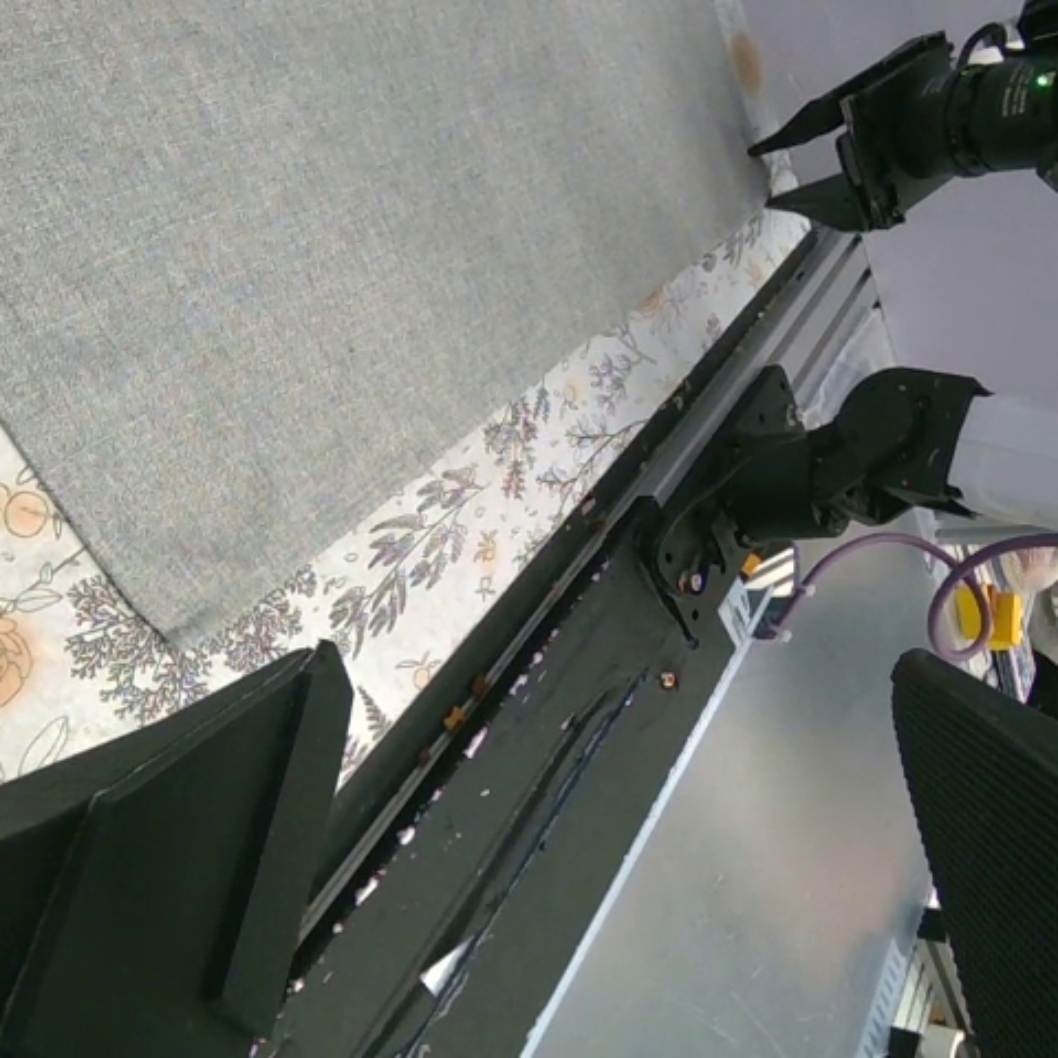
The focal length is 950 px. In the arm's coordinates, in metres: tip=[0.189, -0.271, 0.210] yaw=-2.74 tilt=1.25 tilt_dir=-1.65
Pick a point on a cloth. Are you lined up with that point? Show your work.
Cloth: pixel (261, 221)
Where the gripper would land if lowered straight down: (47, 658)
Error right in the image ≈ 0.056 m
Error up in the image ≈ 0.150 m
Image right, in the arm's axes = (cos(yaw), sin(yaw)) = (cos(-2.74), sin(-2.74)) = (-0.920, -0.391)
Image up, in the arm's axes = (-sin(yaw), cos(yaw)) = (0.391, -0.920)
Move = error right · image right + error up · image up = 0.056 · (-0.920, -0.391) + 0.150 · (0.391, -0.920) = (0.007, -0.160) m
Goal = tip + move = (0.189, -0.271) + (0.007, -0.160) = (0.196, -0.431) m
Distance to move = √(0.007² + (-0.160)²) = 0.160 m
Lined up (within 0.02 m)? 0.160 ≥ 0.02, so no
